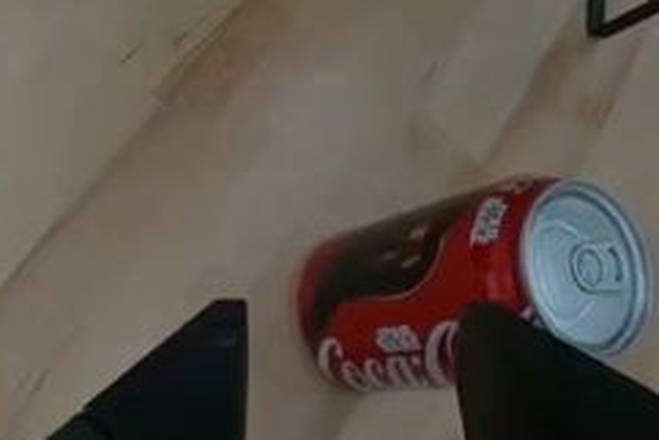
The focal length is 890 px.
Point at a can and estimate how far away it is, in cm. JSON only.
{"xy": [529, 247], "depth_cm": 25.7}
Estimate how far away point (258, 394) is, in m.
0.339
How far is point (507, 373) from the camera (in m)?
0.088
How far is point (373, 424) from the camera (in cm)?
36.1
